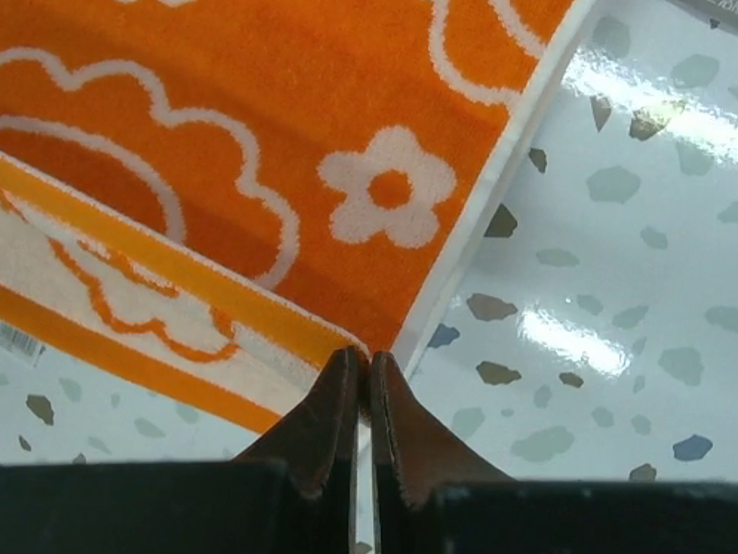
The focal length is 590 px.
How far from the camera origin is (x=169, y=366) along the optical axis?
28.3 cm

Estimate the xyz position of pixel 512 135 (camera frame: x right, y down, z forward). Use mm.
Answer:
(52, -52, 215)

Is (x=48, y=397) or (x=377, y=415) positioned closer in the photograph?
(x=377, y=415)

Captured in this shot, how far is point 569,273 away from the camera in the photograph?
0.239 meters

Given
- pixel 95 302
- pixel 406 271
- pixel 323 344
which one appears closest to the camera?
pixel 323 344

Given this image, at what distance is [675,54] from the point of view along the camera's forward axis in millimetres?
211

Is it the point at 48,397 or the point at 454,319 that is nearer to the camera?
the point at 454,319

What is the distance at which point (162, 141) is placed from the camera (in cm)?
21.5

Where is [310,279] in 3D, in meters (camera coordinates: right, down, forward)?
(-0.020, 0.001, 0.203)

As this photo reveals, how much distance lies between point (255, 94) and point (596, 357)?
175mm

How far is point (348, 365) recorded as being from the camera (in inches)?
5.09

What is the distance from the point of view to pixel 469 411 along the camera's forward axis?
264 millimetres

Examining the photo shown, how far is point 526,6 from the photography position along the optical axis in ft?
0.691

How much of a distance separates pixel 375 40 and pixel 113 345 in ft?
0.620

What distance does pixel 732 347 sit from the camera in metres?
0.234

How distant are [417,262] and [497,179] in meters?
0.055

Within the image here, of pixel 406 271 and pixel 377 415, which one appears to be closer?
pixel 377 415

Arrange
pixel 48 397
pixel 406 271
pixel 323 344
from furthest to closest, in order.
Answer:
1. pixel 48 397
2. pixel 406 271
3. pixel 323 344

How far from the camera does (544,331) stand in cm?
24.8

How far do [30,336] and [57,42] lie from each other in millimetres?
157

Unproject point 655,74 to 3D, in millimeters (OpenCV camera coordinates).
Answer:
(105, -74, 214)

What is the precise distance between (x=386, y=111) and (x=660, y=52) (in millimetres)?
102

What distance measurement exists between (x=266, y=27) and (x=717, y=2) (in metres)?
0.162
